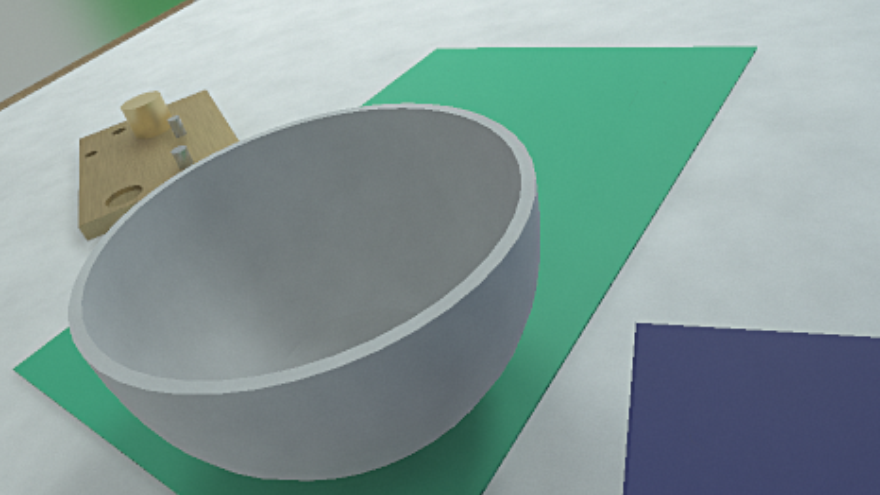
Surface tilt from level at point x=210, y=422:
88 degrees
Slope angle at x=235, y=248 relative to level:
71 degrees
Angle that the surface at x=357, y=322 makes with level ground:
1 degree
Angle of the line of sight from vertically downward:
54 degrees
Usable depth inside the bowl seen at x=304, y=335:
3.6 inches
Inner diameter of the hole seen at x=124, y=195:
1.2 inches
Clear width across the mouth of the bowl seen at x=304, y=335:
6.6 inches
